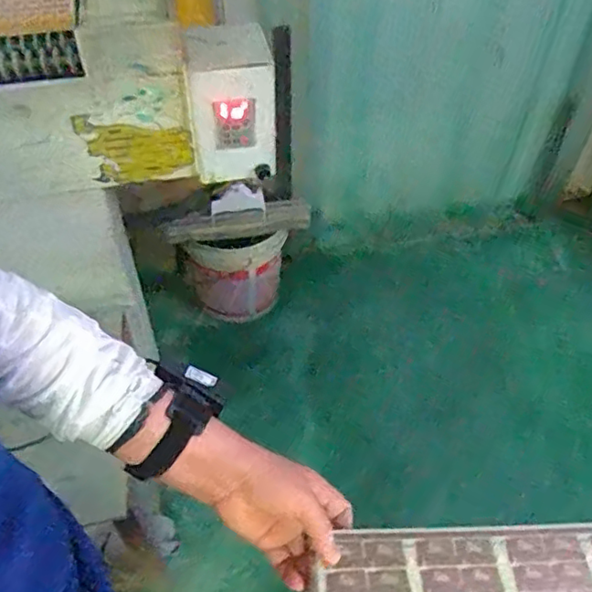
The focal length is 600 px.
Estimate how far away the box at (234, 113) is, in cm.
95.1
